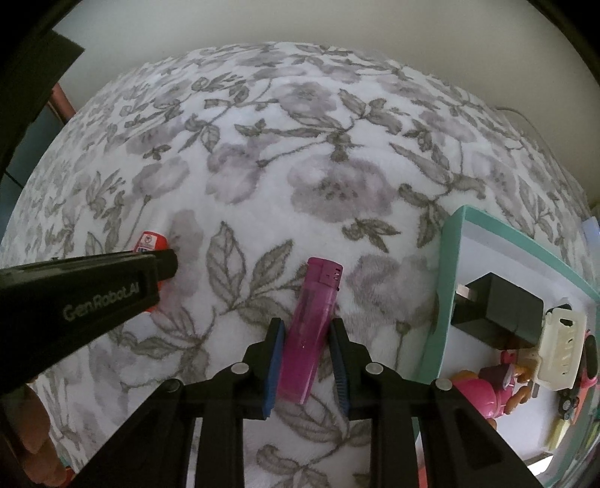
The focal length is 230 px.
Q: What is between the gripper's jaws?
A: a pink lighter
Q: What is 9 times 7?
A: 63
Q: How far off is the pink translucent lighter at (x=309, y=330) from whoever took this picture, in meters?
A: Approx. 0.113 m.
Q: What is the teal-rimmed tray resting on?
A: a floral fabric
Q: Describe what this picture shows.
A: A black gripper has its jaws around a pink lighter above a white and grey floral fabric, with a teal-rimmed tray of small items on the right.
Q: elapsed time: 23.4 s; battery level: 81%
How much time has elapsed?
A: 23.4 seconds have elapsed.
